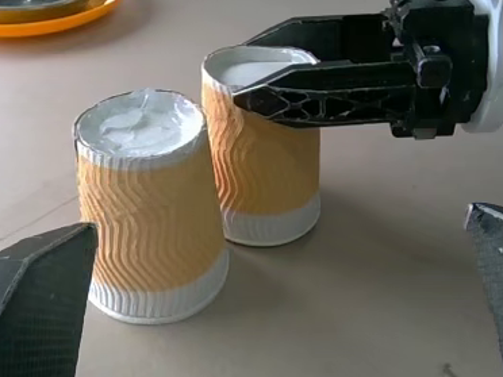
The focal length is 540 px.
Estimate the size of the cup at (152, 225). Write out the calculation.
Real size ≈ 10.4 cm
Opposite edges: (139, 92), (163, 321)
Apparent size = √((163 - 139)² + (321 - 92)²) = 230 px
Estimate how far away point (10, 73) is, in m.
0.432
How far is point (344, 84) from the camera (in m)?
0.217
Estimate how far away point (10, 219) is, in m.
0.301
